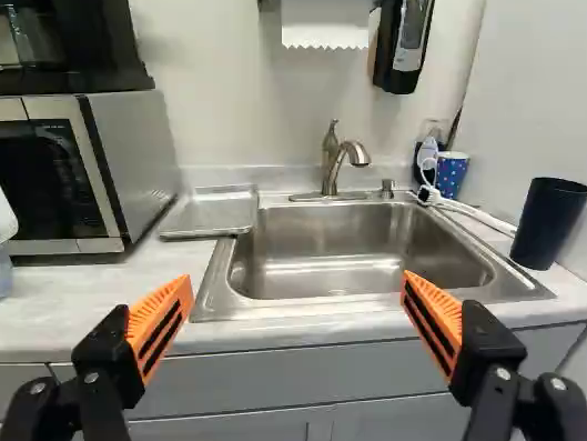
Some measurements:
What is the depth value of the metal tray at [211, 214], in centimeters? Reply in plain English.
The camera sees the metal tray at [211, 214] at a depth of 73.1 cm.
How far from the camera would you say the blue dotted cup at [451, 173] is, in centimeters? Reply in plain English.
The camera is separated from the blue dotted cup at [451, 173] by 78.5 cm.
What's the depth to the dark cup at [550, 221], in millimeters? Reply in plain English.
The camera sees the dark cup at [550, 221] at a depth of 476 mm.
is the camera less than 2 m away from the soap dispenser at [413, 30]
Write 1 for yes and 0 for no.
1
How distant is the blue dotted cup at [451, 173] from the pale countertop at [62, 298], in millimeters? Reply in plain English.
In the real scene, the pale countertop at [62, 298] and the blue dotted cup at [451, 173] are separated by 973 mm, point to point.
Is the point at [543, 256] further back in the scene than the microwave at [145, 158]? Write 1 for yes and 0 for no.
0
